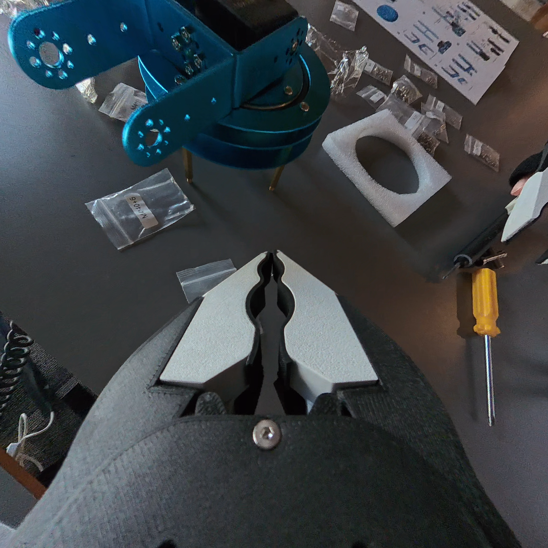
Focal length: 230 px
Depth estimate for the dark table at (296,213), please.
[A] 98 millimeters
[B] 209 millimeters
[B]

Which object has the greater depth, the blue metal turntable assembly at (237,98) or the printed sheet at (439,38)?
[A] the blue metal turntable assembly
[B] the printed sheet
[B]

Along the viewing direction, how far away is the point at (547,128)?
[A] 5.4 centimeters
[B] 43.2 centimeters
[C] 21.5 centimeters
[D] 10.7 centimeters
[B]

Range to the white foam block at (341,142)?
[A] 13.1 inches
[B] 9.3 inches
[B]

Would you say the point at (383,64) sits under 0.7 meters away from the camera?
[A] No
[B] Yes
[B]

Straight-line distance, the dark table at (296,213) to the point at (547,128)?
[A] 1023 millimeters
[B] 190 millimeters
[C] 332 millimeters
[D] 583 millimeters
[D]

